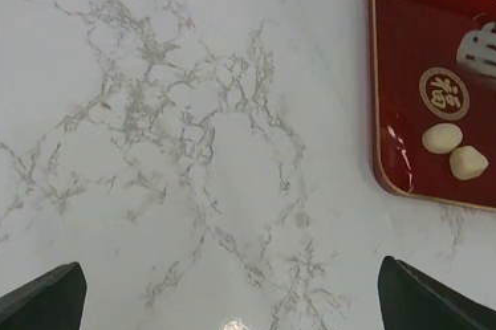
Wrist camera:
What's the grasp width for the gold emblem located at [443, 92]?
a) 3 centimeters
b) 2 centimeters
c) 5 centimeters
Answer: c
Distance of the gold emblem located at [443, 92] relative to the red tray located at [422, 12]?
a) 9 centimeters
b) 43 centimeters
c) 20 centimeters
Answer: a
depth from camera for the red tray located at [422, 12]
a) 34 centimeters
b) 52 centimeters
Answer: b
